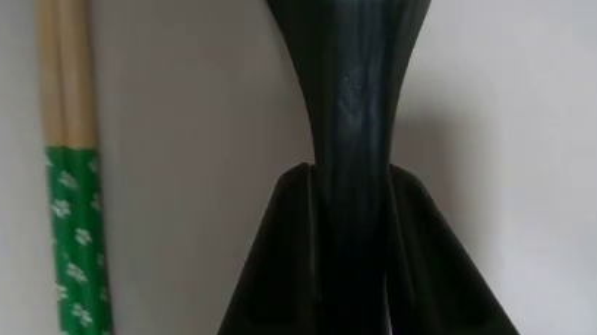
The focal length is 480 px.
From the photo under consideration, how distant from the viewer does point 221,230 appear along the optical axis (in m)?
0.15

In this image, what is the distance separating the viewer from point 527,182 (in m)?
0.15

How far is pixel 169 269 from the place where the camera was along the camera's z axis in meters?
0.15

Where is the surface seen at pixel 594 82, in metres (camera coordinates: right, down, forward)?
(0.091, -0.026, 0.145)

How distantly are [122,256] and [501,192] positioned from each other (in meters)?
0.12

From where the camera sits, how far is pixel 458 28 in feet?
0.48

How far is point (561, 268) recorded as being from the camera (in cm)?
15.3

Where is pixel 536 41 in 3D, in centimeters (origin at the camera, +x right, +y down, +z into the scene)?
(7.3, -3.8, 14.6)

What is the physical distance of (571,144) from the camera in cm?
15.1

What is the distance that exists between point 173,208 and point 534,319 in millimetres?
121

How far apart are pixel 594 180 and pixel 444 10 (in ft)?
0.24

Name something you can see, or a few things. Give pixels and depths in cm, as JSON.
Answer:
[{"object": "chopsticks", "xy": [73, 223], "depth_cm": 13.9}]

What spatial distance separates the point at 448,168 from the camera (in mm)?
150

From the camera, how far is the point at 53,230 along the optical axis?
14.0 cm

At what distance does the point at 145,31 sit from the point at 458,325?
12.2 cm
